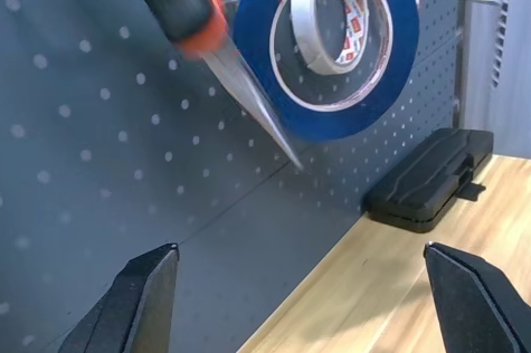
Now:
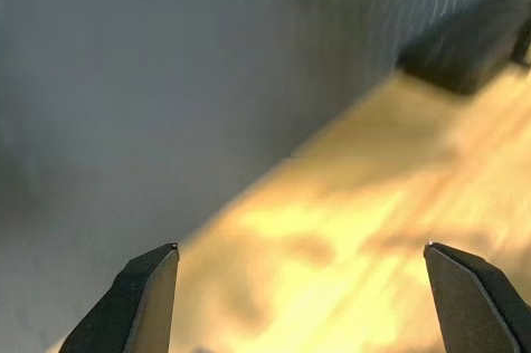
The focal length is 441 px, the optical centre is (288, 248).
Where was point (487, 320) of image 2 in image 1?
on the gripper
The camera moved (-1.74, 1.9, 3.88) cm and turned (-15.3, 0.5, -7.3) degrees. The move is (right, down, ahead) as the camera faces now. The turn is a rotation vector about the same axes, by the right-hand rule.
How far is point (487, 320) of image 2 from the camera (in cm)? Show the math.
Same point in image 1: it moves with the camera, so can't triangulate
Estimated depth ~ 9.3 cm
